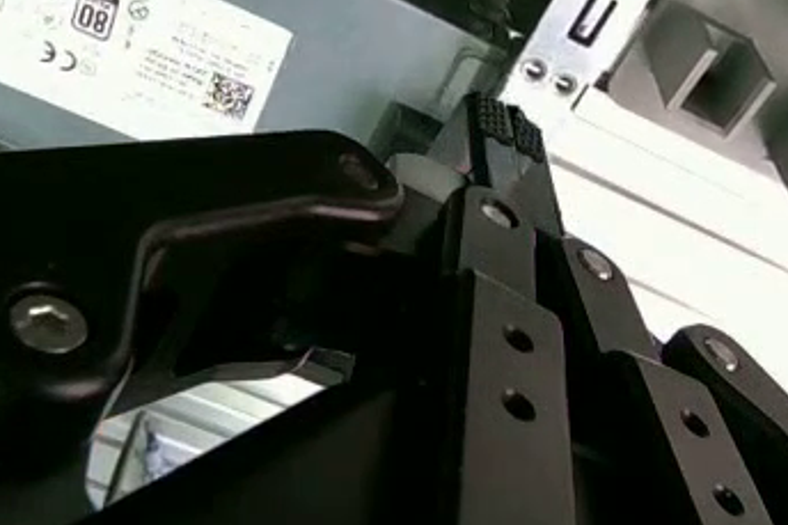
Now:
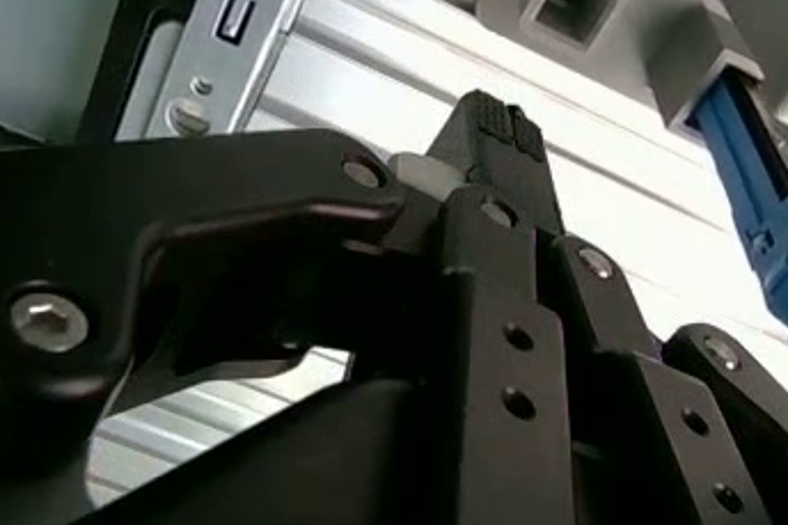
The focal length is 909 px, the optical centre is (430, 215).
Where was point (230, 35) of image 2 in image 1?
hidden
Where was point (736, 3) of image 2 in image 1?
out of view
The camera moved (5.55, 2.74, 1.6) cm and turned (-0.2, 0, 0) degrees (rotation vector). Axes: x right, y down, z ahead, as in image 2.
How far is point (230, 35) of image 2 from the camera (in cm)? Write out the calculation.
In image 1: hidden, so can't triangulate
Depth by eye ≈ 18.8 cm
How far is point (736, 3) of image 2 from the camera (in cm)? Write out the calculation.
In image 1: out of view, so can't triangulate
Depth by eye ≈ 28.5 cm
